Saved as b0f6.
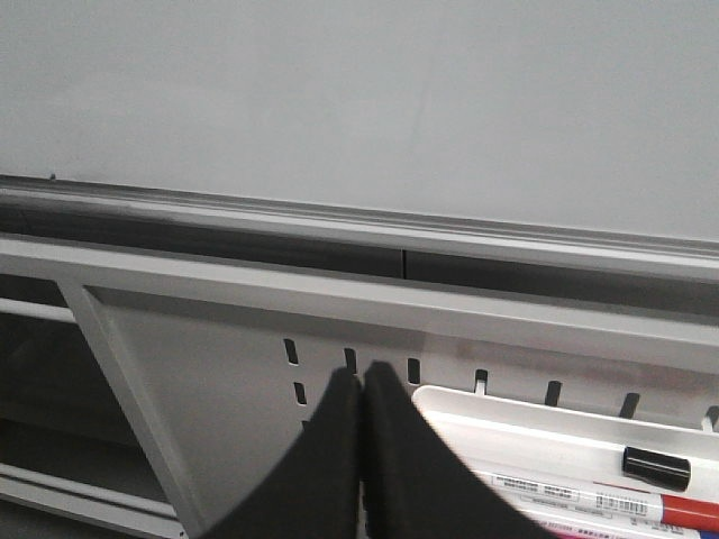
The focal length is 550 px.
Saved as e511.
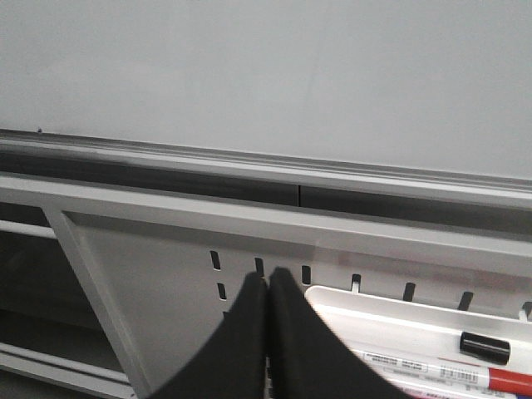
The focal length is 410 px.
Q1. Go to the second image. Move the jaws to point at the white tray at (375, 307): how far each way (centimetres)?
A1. Right 9 cm, then down 13 cm.

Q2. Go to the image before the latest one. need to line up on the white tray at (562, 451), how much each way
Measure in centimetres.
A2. Right 12 cm, then down 15 cm.

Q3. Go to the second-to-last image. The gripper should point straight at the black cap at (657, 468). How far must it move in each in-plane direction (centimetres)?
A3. Right 16 cm, then down 14 cm.

